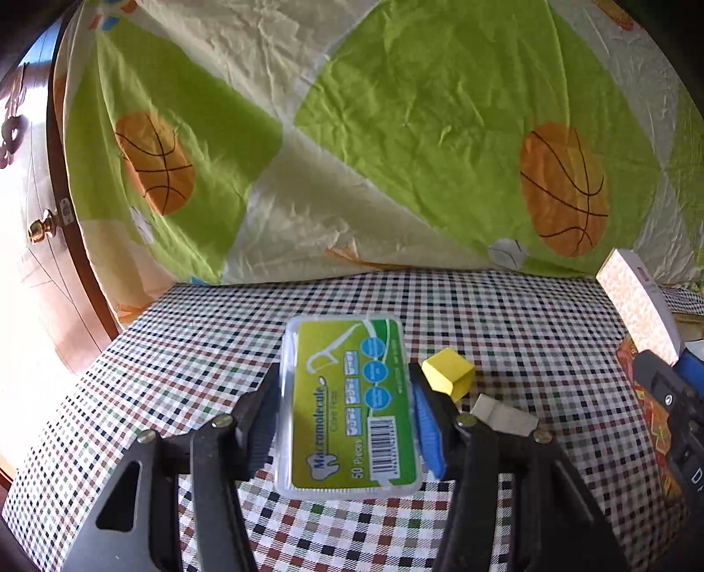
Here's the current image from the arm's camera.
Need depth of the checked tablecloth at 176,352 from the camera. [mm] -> About 252 mm from the camera.
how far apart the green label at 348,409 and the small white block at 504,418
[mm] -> Close to 117 mm.
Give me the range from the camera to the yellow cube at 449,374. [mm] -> 165 mm.
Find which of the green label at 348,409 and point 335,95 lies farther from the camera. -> Probably point 335,95.
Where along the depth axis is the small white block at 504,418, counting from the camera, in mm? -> It's roughly 138 mm from the lens.
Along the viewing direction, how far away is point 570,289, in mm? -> It's 273 mm away.
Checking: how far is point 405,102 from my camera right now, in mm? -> Its depth is about 198 mm.
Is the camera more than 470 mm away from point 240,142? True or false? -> False
